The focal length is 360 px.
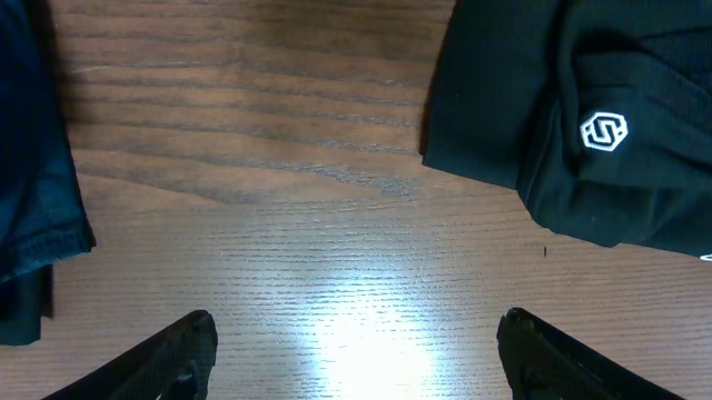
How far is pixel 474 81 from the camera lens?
18.4cm

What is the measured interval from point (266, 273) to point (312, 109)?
93 mm

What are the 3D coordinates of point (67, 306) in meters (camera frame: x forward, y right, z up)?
(0.197, -0.161, -0.058)

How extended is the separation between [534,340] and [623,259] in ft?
0.59

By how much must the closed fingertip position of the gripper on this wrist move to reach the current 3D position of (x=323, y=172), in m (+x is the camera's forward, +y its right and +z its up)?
(0.096, -0.018, 0.048)

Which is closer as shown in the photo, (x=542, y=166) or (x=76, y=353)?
(x=542, y=166)

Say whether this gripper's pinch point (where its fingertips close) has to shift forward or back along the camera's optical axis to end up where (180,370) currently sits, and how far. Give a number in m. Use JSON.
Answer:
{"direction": "back", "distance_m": 0.017}

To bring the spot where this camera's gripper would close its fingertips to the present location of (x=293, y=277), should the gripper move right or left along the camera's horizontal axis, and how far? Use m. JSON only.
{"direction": "left", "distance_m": 0.036}

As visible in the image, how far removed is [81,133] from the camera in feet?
0.59

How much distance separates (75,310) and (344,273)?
0.494ft

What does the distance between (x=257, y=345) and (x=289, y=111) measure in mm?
133

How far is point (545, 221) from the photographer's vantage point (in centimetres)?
17.8

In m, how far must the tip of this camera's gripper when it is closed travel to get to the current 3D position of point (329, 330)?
0.12

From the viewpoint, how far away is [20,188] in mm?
161

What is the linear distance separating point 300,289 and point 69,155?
13.7 centimetres

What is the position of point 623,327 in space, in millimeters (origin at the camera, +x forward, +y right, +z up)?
(219, 163, -78)

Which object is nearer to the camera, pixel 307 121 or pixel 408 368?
pixel 307 121

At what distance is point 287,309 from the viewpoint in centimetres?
20.5

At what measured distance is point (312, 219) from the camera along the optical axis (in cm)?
19.6

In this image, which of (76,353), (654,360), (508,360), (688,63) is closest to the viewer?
(508,360)

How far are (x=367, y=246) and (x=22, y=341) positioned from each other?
18.7cm

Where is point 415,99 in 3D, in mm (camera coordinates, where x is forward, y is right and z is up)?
(187, 29, 52)

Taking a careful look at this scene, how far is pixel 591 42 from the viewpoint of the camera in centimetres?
16.9

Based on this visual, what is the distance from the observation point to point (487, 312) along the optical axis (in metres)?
0.21

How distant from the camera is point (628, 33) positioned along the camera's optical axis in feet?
0.56

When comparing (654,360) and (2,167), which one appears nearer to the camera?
(2,167)

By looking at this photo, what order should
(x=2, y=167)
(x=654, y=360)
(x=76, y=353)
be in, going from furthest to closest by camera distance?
(x=654, y=360)
(x=76, y=353)
(x=2, y=167)
